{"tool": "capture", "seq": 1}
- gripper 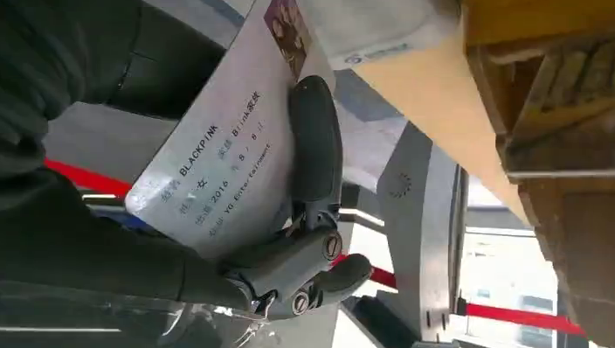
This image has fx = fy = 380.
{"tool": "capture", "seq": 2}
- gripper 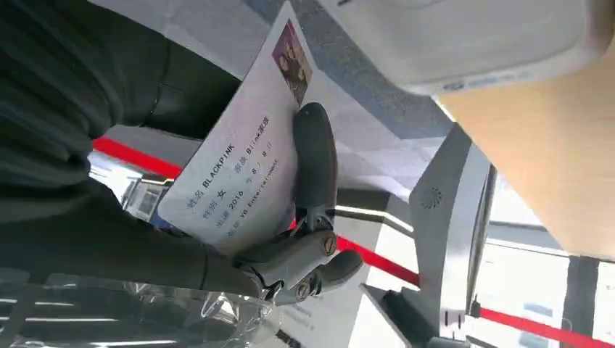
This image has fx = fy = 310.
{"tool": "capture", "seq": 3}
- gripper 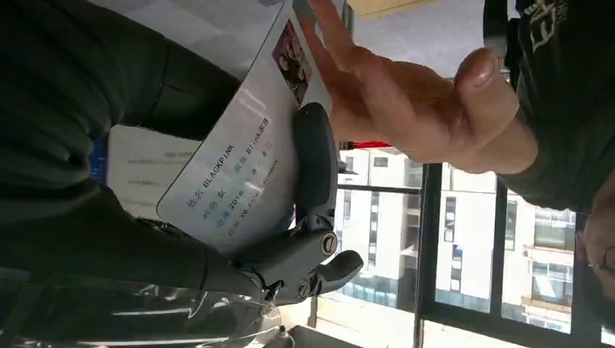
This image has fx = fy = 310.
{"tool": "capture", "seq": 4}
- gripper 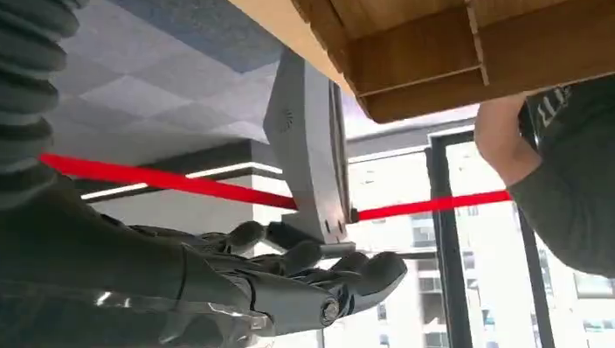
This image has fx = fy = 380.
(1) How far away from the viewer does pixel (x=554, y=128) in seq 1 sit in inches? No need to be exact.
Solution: I'd say 3 in.
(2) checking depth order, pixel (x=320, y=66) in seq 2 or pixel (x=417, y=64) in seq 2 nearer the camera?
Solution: Pixel (x=417, y=64) in seq 2, it seems.
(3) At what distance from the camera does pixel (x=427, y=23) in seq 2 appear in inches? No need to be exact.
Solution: Depth: 5 in.
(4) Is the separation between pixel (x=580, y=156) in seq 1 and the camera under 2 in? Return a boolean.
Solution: False
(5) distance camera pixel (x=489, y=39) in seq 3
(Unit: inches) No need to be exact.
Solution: Close to 33 in.
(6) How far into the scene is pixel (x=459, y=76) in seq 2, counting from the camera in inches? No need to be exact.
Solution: The camera is 5 in from pixel (x=459, y=76) in seq 2.
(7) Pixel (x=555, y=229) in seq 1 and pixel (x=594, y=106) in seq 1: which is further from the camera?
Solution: That's pixel (x=555, y=229) in seq 1.
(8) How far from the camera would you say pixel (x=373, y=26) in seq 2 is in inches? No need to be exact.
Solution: Its depth is about 5 in.
